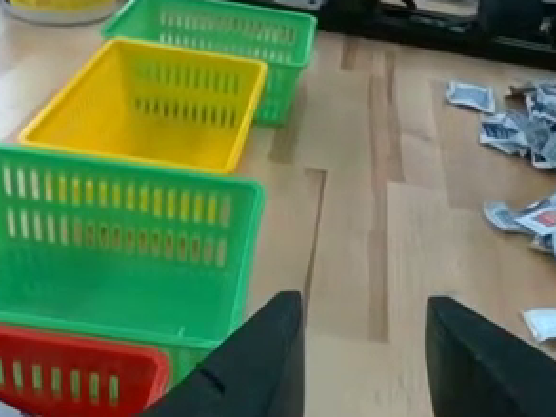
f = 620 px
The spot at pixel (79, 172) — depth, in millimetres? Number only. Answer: 318
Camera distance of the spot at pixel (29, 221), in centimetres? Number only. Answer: 33.3
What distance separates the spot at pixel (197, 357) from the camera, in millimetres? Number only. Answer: 229
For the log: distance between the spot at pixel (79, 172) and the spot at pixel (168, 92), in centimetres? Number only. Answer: 15.4
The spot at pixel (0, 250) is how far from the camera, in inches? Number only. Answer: 13.1
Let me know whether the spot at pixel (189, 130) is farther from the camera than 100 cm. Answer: No
